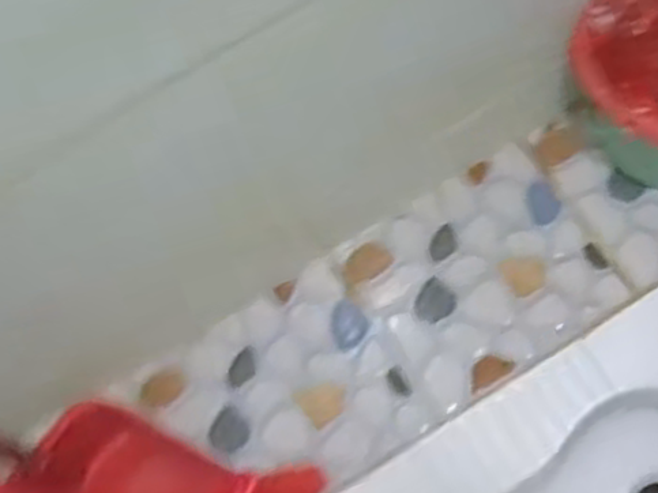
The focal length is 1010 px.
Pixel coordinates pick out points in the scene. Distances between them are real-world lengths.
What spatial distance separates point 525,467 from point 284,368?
0.338 meters

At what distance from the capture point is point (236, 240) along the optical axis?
4.367ft

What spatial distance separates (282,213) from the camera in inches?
52.77

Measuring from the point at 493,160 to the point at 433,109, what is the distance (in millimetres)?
102

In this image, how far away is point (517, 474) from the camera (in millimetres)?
1171

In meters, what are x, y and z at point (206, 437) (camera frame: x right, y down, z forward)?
(-0.145, 0.241, 1.303)

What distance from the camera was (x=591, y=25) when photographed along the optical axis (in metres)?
1.207

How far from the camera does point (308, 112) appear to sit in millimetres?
1315

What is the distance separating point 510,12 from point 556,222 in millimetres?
271

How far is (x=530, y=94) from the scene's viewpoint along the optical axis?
1.360 m

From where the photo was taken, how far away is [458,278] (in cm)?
129.8

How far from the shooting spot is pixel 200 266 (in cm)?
132.8

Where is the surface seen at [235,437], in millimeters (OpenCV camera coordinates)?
(-111, 241, 1300)

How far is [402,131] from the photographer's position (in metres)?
1.364

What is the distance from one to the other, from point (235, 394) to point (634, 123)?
60.0 centimetres

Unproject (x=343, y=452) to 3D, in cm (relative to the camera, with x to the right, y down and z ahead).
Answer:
(2.1, 25.7, 125.7)

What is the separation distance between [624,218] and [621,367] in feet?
0.663
